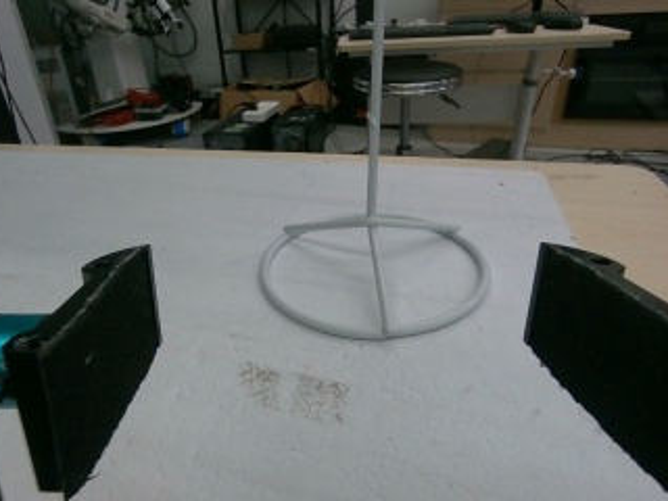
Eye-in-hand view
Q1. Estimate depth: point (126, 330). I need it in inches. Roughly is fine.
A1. 3 inches

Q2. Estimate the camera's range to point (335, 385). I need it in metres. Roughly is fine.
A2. 0.20 metres

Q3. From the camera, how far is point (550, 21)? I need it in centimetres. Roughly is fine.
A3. 143 centimetres

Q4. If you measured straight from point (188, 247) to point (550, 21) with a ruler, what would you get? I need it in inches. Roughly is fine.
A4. 60 inches

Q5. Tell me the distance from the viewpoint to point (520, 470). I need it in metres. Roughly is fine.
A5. 0.17 metres

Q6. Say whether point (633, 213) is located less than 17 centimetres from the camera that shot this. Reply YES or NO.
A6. NO

